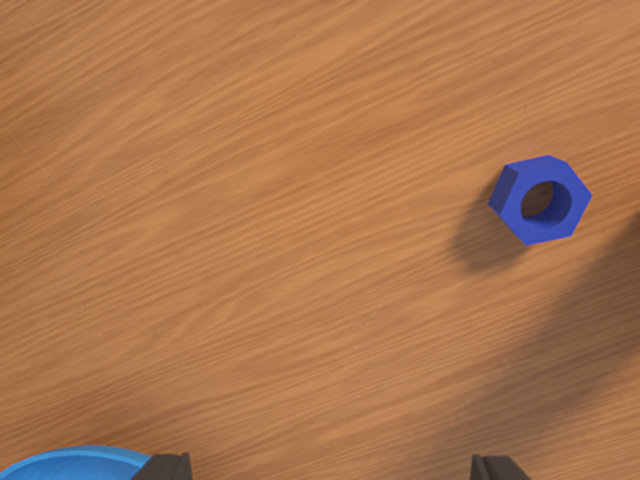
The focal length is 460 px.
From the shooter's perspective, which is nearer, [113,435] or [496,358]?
[496,358]

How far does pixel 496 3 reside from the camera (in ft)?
0.590

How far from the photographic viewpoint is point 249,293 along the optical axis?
8.92 inches

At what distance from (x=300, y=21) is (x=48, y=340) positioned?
199 millimetres

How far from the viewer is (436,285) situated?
0.222 metres

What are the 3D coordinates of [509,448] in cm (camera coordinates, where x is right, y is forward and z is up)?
(10.4, 25.5, -11.4)

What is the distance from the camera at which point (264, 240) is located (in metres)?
0.217

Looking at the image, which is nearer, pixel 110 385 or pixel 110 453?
pixel 110 453

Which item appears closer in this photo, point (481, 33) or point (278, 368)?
point (481, 33)

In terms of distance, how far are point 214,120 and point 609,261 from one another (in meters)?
0.190

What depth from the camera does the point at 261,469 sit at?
0.871ft

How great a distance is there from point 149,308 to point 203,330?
0.029 m

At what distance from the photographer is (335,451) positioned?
260 millimetres

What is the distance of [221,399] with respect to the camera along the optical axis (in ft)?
0.817

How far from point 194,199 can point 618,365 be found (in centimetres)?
22.5

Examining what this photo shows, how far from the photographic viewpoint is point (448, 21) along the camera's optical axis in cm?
18.3

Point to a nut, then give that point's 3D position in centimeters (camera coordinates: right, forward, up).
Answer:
(558,209), at (10.2, 19.9, 1.3)

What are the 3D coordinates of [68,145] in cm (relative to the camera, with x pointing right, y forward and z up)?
(-11.0, 20.4, 4.1)
